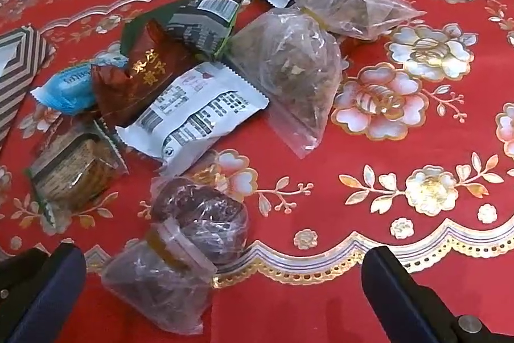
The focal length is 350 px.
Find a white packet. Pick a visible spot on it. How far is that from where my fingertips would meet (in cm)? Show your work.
Where the fingertips would meet: at (225, 254), depth ~ 12.9 cm
White packet: at (209, 98), depth ~ 20.7 cm
Ahead = object depth - fingertip depth = 20.7 - 12.9 = 7.8 cm
Right of the fingertips ~ -0.9 cm
Down from the fingertips ~ -7.1 cm
Distance = sqrt(ahead**2 + right**2 + down**2) = sqrt(7.8**2 + (-0.9)**2 + (-7.1)**2) = 10.6 cm
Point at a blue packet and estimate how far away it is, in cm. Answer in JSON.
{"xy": [67, 91], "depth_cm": 21.8}
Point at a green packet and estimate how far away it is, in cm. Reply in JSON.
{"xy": [203, 19], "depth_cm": 22.3}
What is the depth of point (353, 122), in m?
0.195
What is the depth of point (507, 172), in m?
0.151
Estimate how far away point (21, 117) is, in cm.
28.4
